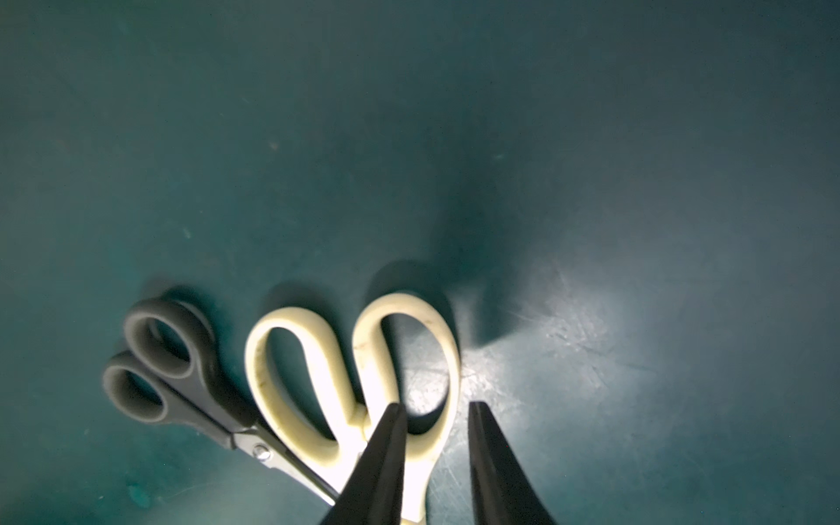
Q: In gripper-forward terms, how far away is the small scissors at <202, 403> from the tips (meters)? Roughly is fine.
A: 0.02 meters along the approach axis.
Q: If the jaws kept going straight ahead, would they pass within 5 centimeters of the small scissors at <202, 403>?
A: nope
